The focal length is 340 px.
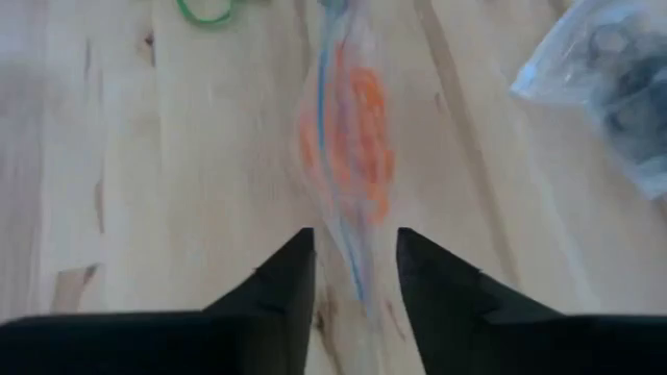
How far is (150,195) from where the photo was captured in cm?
24.2

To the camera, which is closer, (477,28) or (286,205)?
(286,205)

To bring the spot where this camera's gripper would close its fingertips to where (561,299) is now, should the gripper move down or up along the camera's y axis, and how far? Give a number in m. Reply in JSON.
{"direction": "down", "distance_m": 0.056}

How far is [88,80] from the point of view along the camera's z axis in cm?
26.9

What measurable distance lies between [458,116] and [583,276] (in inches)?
5.42

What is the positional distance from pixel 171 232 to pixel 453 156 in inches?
8.17

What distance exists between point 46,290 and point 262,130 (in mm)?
180

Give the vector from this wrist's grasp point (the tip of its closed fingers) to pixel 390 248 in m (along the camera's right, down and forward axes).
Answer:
(0.028, 0.024, 0.121)

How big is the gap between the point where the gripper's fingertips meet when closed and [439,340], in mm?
39

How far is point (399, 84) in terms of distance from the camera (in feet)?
0.87

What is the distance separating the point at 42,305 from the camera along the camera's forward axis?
0.22 metres

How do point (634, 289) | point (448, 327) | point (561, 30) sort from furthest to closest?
point (561, 30)
point (634, 289)
point (448, 327)

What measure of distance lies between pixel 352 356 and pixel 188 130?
19.7 centimetres

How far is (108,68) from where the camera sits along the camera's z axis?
0.27 m

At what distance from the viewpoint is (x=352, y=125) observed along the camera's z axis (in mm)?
255

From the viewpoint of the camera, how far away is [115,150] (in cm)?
25.2

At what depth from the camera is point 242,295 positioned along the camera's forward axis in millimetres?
63

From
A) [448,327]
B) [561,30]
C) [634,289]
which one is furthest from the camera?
[561,30]

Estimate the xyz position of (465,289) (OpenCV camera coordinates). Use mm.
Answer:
(26, 21, 68)

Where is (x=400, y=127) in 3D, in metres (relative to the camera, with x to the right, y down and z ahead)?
(0.050, -0.043, 0.254)

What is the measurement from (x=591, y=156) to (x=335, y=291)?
0.21 meters

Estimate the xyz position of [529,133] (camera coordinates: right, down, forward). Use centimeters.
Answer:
(14.7, -3.8, 25.1)

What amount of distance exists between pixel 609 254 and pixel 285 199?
224 mm

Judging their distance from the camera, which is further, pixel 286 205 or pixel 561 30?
pixel 561 30

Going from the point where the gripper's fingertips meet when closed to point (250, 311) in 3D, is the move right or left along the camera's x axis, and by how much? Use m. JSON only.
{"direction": "left", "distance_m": 0.025}

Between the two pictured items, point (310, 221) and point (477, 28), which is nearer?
point (310, 221)

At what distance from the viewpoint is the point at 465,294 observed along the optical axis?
66 millimetres
